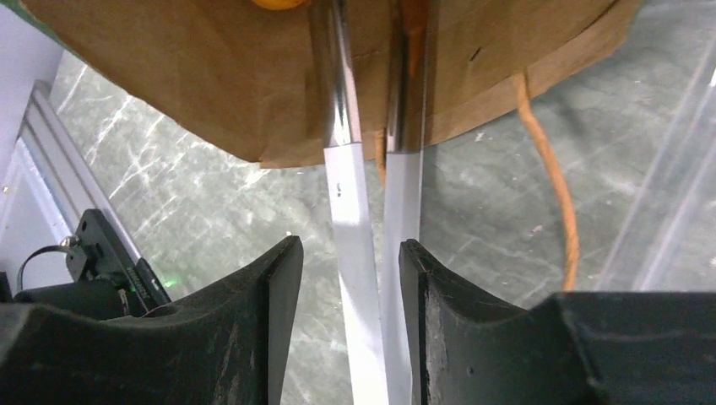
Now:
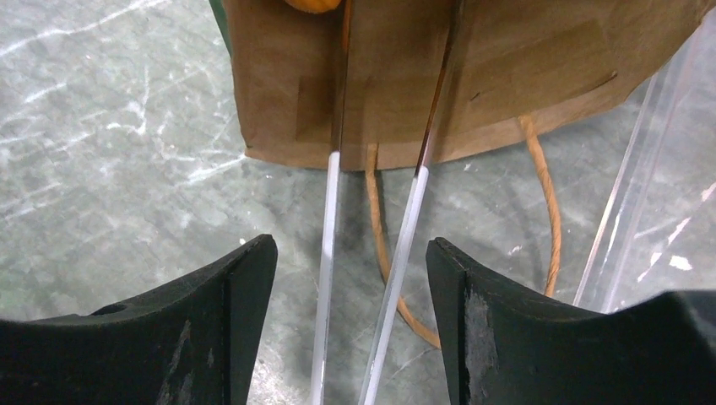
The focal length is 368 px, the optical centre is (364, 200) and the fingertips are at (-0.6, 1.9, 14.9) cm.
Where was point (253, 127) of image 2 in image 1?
[264, 140]
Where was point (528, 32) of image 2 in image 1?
out of view
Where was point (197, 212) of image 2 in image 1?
[256, 210]
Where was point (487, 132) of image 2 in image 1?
[485, 99]
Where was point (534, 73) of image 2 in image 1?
[531, 11]
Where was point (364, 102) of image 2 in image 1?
[369, 83]
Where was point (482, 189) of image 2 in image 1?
[497, 161]
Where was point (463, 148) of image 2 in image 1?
[462, 123]
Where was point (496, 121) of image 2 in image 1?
[493, 84]
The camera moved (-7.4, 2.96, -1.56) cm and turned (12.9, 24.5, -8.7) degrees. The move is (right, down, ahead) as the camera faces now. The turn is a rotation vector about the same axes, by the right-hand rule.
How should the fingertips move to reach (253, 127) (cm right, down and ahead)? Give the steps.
In image 1: (264, 140)
Lens distortion: small
Corrected for the turn = (264, 140) rotated by (-12.9, -24.5, 8.7) degrees = (70, 188)
Shift in x = 70 − 253 = -183 px
Pixels from centre = 70 − 364 = -294 px
Depth = (focal length × move right − pixels from centre × move ahead) / shift = (368 × (-7.4) − (-294) × (-1.56)) / (-183) = (-2723.2 − 458.64) / (-183) = -3181.84 / (-183) = 17.4 cm
Right of the camera = (x − centre x) × depth / focal length = (253 − 364) × 17.4 / 368 = -5.2 cm
Down from the camera = (y − centre y) × depth / focal length = (127 − 200) × 17.4 / 368 = -3.5 cm
From the fingertips = (right, down, depth) − fingertips = (-5.2, -3.5, 17.4) − (-0.6, 1.9, 14.9) = (-4.6, -5.4, 2.5) cm
Between the fingers? no
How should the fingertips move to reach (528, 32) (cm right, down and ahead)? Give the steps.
In image 1: out of view, so can't triangulate
Depth ≈ 17.5 cm
Right of the camera ≈ 7.9 cm
Down from the camera ≈ -8.1 cm
From the fingertips = (right, down, depth) − fingertips = (7.9, -8.1, 17.5) − (-0.6, 1.9, 14.9) = (8.5, -10.0, 2.6) cm
Between the fingers? no
